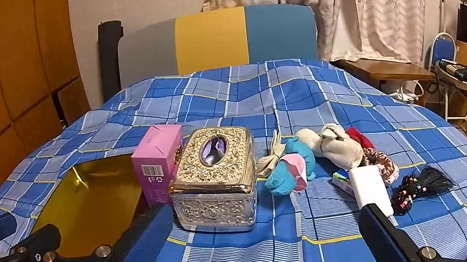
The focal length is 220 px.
Please state how far the pink box @ <153, 157> has to travel left/right, up/down and forward/back, in directions relative to the camera, to get to the gold box @ <213, 192>.
right by 92 mm / down by 44 mm / back by 11 mm
The gold box @ <213, 192> narrower than 200 mm? Write 1 for yes and 0 for no.
1
